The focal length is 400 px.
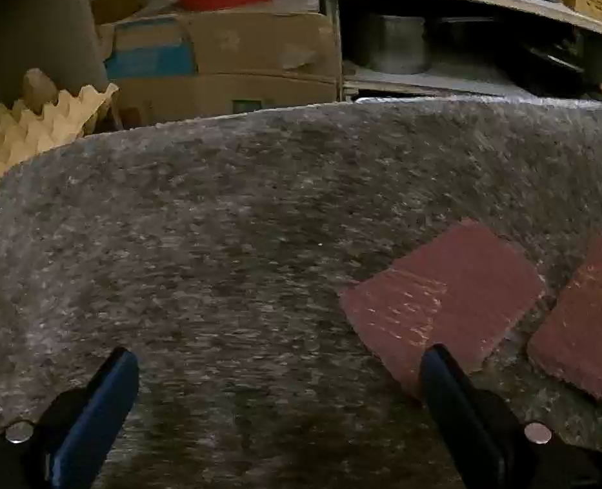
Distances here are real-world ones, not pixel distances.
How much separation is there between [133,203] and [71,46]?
1.510 feet

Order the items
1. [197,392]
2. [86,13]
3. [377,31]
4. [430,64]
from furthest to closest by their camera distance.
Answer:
[430,64] → [377,31] → [86,13] → [197,392]

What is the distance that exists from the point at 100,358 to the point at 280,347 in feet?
0.254

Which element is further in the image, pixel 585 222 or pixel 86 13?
pixel 86 13

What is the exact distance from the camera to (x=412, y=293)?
0.538 feet

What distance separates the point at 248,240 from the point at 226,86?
0.428 meters

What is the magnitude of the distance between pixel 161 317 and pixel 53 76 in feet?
1.884

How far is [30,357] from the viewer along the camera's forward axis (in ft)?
0.482

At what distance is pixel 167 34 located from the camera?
0.503 m

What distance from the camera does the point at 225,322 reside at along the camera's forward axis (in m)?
0.162

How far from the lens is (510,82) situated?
705 millimetres

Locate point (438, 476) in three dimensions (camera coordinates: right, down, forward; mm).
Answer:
(49, 80, 116)

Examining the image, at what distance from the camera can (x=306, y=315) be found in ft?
0.538

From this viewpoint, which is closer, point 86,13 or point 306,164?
point 306,164

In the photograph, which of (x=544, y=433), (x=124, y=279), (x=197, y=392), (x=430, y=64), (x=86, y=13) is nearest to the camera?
(x=544, y=433)

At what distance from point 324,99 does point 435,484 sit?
502mm

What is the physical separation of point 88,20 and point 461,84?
666 millimetres

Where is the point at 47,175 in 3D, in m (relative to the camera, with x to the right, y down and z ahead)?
(-0.179, -0.050, 0.239)

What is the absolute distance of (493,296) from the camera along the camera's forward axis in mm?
160

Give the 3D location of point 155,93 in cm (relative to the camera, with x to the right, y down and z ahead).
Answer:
(-22.4, -23.8, 56.3)

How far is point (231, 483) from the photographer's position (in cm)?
11.7

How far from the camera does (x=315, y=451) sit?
0.126 meters

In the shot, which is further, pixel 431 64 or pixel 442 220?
pixel 431 64
